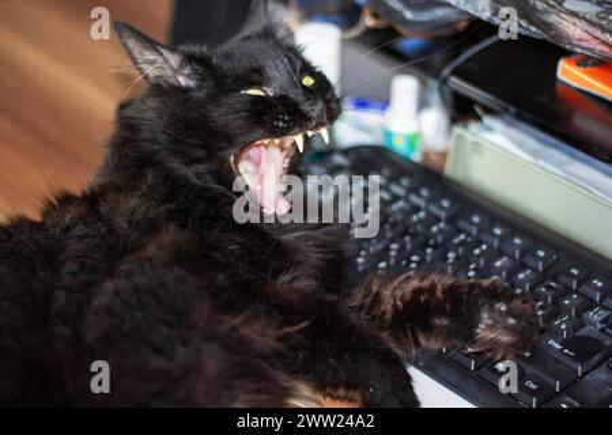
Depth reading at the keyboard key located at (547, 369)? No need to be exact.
29 inches
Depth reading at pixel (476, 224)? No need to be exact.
33 inches
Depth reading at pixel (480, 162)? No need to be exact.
35 inches
